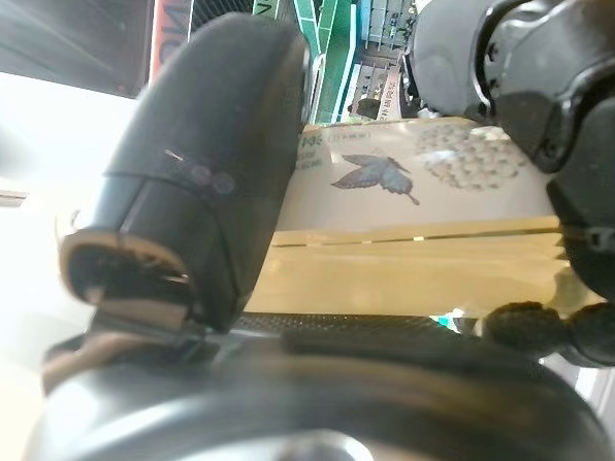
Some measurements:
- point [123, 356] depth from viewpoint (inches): 2.0
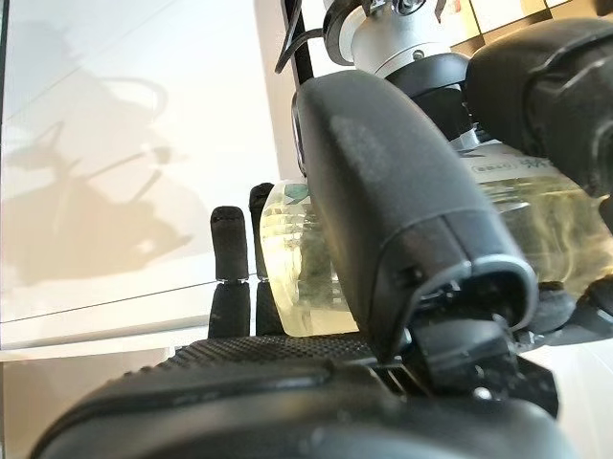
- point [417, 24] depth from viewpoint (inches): 6.0
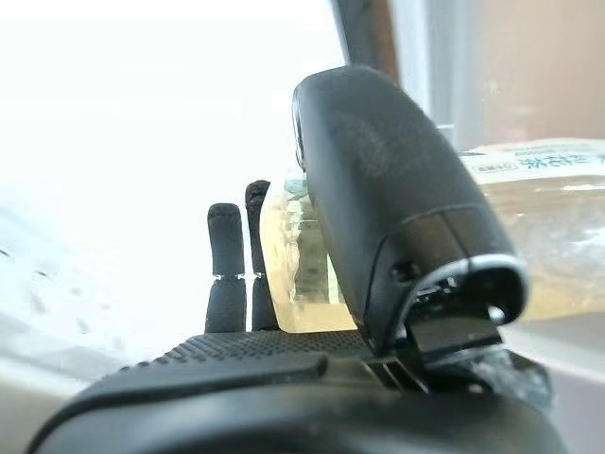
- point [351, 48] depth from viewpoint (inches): 12.9
